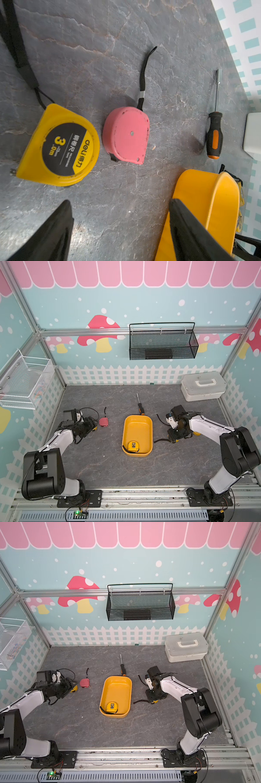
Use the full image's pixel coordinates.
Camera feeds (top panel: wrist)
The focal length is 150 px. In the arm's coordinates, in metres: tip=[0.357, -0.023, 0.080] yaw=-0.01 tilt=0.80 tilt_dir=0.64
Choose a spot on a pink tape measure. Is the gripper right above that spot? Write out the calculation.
Pink tape measure: at (125, 134)
Going straight down, the gripper lands at: (76, 178)
Offset right in the picture ≈ 0.046 m
Offset up in the picture ≈ 0.041 m
Picture right, in the arm's axes = (cos(yaw), sin(yaw)) = (cos(-0.01), sin(-0.01)) = (1.000, -0.010)
Picture up, in the arm's axes = (-sin(yaw), cos(yaw)) = (0.010, 1.000)
Move = offset right × picture right + offset up × picture up = 0.046 × (1.000, -0.010) + 0.041 × (0.010, 1.000) = (0.046, 0.041) m
New position = tip + move = (0.357, -0.023) + (0.046, 0.041) = (0.403, 0.018) m
Length of the move = √(0.046² + 0.041²) = 0.062 m
Lined up (within 0.02 m)? 0.062 ≥ 0.02, so no
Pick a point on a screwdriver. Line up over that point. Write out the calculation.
Screwdriver: at (214, 135)
Going straight down, the gripper lands at: (76, 178)
Offset right in the picture ≈ 0.297 m
Offset up in the picture ≈ 0.027 m
Picture right, in the arm's axes = (cos(yaw), sin(yaw)) = (cos(-0.01), sin(-0.01)) = (1.000, -0.010)
Picture up, in the arm's axes = (-sin(yaw), cos(yaw)) = (0.010, 1.000)
Move = offset right × picture right + offset up × picture up = 0.297 × (1.000, -0.010) + 0.027 × (0.010, 1.000) = (0.297, 0.024) m
New position = tip + move = (0.357, -0.023) + (0.297, 0.024) = (0.654, 0.001) m
Length of the move = √(0.297² + 0.024²) = 0.298 m
Lined up to begin with (within 0.02 m)? 0.298 ≥ 0.02, so no
